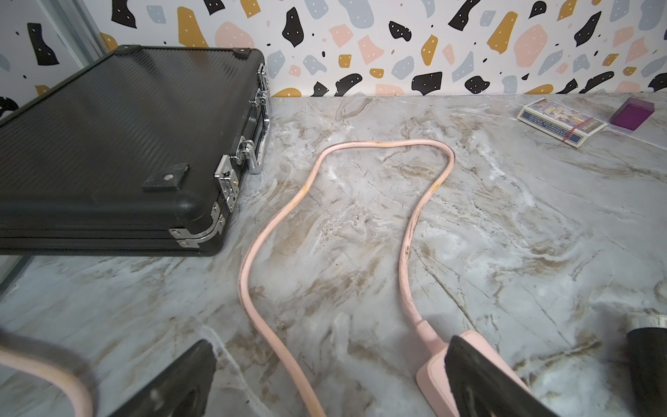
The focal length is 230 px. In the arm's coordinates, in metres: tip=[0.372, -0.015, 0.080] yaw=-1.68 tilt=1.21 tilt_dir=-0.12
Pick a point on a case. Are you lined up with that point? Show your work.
Case: pixel (108, 145)
Spot straight below the gripper: (326, 383)
Offset right in the image ≈ -0.176 m
Offset up in the image ≈ 0.141 m
Image right, in the arm's axes = (cos(yaw), sin(yaw)) = (cos(-1.68), sin(-1.68)) = (-0.109, -0.994)
Image up, in the arm's axes = (-sin(yaw), cos(yaw)) = (0.994, -0.109)
Move = offset right × image right + offset up × image up = -0.176 × (-0.109, -0.994) + 0.141 × (0.994, -0.109) = (0.159, 0.160) m
New position = tip + move = (0.372, -0.015) + (0.159, 0.160) = (0.531, 0.145) m
Length of the move = √(0.159² + 0.160²) = 0.226 m
Lined up (within 0.02 m)? 0.226 ≥ 0.02, so no
